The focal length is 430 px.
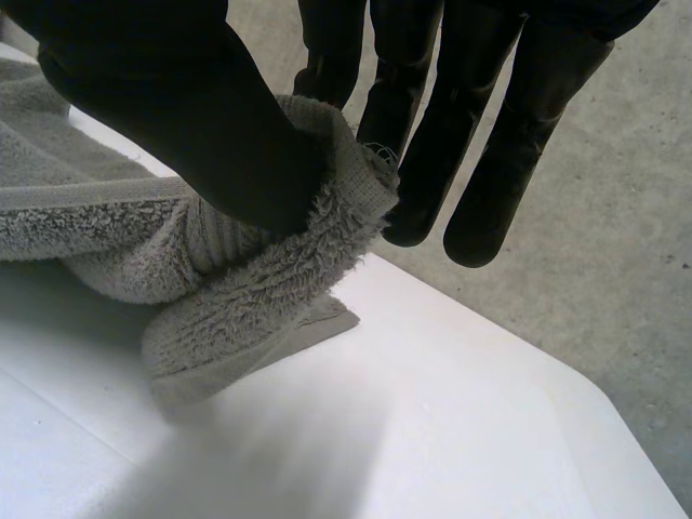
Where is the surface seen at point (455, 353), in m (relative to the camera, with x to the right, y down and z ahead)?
(0.129, 0.110, 0.483)

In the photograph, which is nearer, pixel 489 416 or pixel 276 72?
pixel 489 416

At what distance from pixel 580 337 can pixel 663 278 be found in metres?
0.140

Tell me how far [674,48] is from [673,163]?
0.148 metres

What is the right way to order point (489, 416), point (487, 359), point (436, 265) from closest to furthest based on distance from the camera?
point (489, 416)
point (487, 359)
point (436, 265)

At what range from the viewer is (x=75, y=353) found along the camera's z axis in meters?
0.223

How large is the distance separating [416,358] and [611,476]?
208 mm

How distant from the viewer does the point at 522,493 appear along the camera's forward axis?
0.301 metres

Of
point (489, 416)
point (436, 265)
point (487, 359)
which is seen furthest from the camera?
point (436, 265)

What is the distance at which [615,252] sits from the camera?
0.612 metres

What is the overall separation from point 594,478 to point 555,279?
1.072 ft

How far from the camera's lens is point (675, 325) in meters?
0.610

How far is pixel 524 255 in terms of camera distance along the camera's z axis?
0.645 m

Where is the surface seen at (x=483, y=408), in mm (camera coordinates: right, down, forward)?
(131, 141, 393)

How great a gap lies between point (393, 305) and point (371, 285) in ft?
0.146

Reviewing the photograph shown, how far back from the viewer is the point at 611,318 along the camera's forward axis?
630mm

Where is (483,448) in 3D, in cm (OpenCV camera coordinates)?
(11.1, 15.1, 33.3)

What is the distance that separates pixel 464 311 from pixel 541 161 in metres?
0.247

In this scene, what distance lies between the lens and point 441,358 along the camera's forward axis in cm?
45.0

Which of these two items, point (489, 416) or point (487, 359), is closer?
point (489, 416)

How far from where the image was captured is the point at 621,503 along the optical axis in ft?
1.167

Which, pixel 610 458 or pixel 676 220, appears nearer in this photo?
pixel 610 458

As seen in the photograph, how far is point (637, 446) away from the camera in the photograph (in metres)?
0.495
